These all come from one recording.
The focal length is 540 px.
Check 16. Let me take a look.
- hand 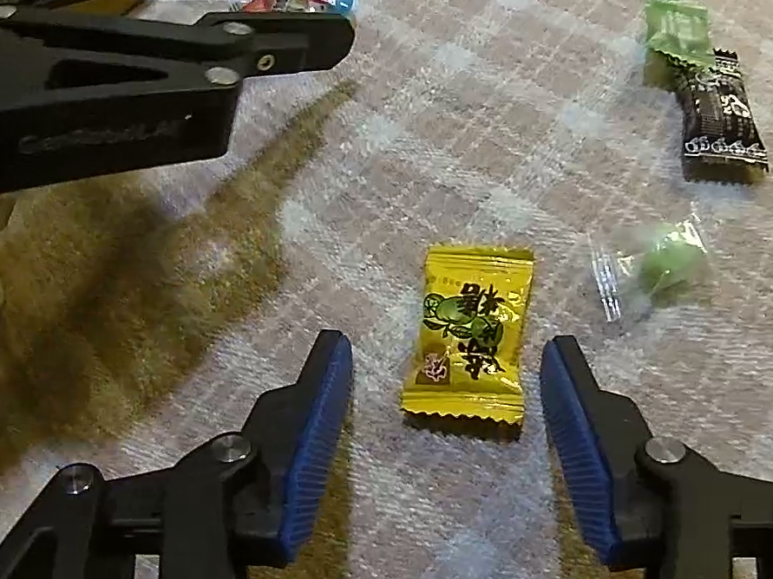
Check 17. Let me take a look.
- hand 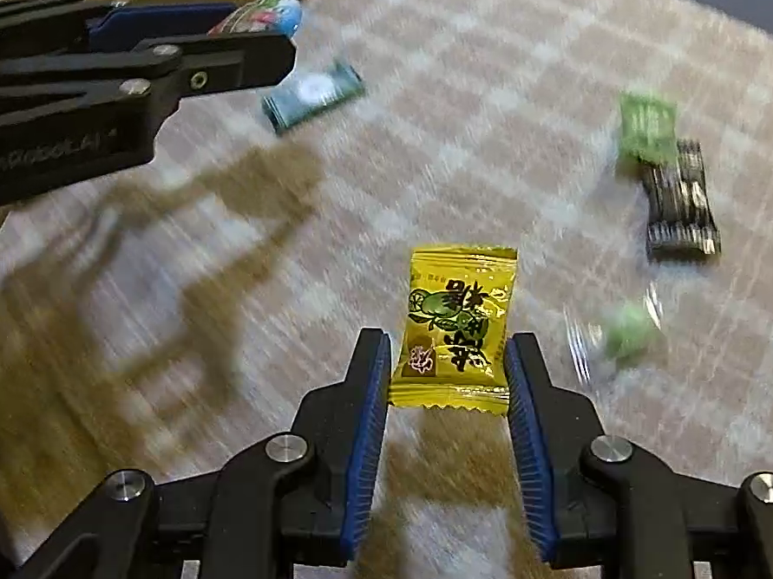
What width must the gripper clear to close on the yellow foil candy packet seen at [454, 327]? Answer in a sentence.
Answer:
It measures about 0.9 in.
